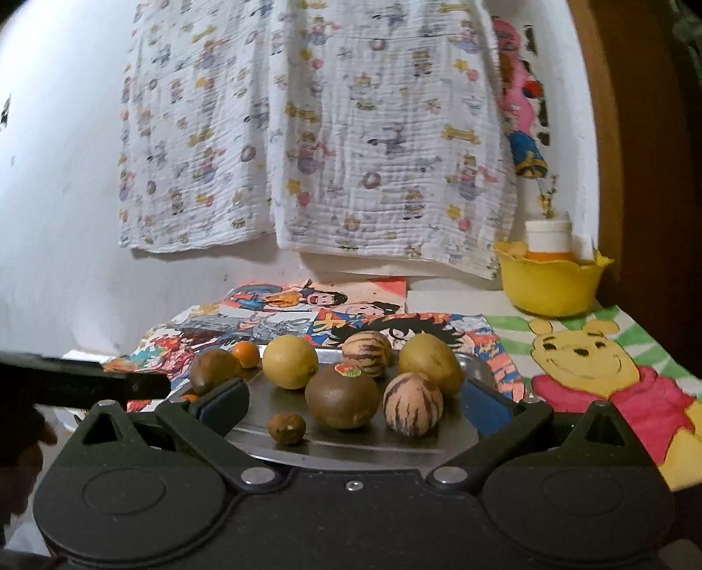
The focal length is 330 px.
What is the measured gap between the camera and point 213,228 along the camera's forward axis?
68.7 cm

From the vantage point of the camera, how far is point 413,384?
24.4cm

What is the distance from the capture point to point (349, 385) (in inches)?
9.83

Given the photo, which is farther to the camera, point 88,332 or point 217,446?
point 88,332

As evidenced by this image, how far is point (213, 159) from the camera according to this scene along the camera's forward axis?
64.8 centimetres

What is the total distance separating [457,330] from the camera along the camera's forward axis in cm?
45.5

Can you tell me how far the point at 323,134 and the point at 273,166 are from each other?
11.5 centimetres

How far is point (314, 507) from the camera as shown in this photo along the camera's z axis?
4.8cm

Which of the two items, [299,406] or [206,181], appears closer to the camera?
[299,406]

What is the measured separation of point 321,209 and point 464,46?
0.441 meters

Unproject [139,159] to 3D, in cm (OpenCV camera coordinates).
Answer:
(-57.2, -37.8, 67.0)

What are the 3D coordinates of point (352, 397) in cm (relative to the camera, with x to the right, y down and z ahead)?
(-0.2, 7.3, 24.5)

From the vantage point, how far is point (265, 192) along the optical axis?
25.34 inches

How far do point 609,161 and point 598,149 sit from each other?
42 mm

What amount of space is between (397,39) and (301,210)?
1.332ft

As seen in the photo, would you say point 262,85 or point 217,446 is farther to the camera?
point 262,85

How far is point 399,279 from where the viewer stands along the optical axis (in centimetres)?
66.0
